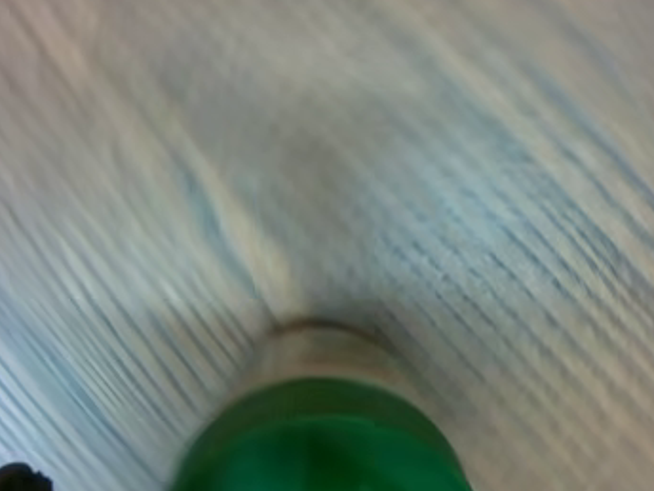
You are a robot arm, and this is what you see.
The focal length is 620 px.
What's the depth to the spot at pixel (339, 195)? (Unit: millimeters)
192 millimeters.

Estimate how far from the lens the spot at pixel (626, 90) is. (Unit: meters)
0.191 meters.

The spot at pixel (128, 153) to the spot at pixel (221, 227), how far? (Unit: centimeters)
3.5 centimeters.

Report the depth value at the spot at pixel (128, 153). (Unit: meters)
0.191 meters.

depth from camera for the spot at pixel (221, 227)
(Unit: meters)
0.192 meters.

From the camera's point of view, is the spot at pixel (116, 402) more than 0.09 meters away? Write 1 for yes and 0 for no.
1

